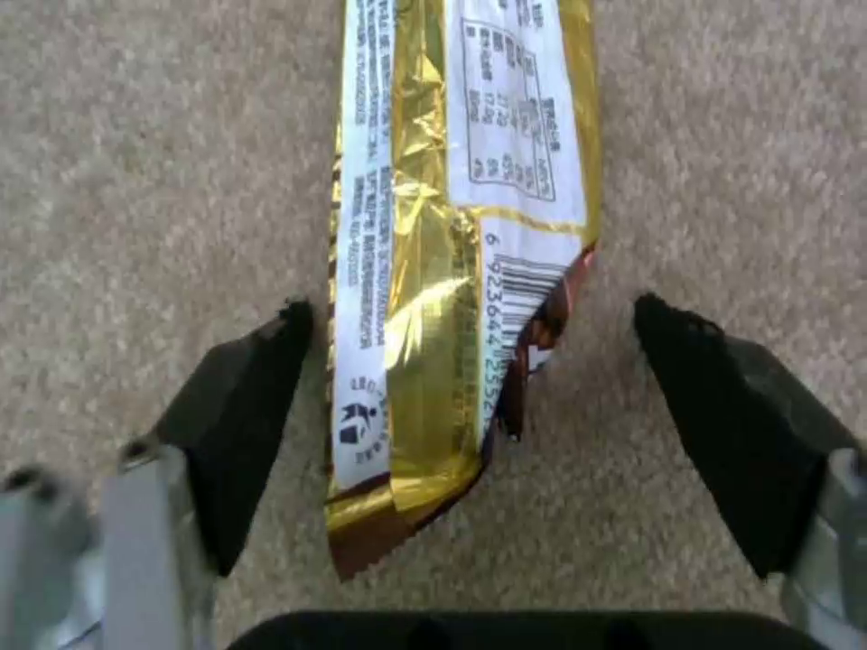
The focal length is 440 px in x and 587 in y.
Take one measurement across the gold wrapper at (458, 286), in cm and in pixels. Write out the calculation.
True size: about 6.1 cm
Edge pixels: (329, 285), (576, 288)
Size in the image = sqrt((576 - 329)^2 + (288 - 285)^2) = 247 px
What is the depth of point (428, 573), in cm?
11.8
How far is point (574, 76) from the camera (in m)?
0.119
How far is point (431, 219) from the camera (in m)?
0.096
